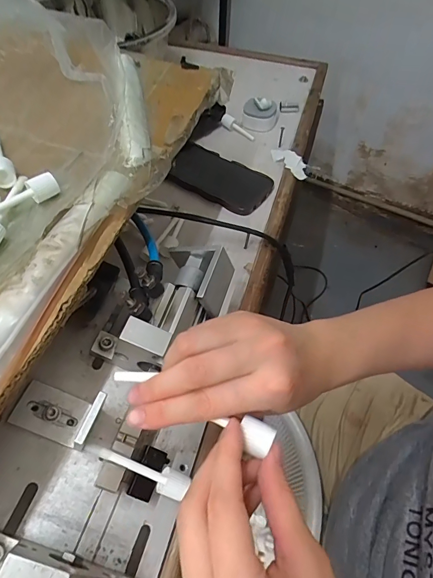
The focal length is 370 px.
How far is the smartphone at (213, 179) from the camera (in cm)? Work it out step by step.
Edge pixels: (175, 158), (265, 200)
True size parallel to the image plane ~ 14.6 cm
Apparent size = sqrt((265 - 175)**2 + (200 - 158)**2) = 99 px
Depth = focal length * true size / apparent size = 370 * 14.6 / 99 = 54.6 cm
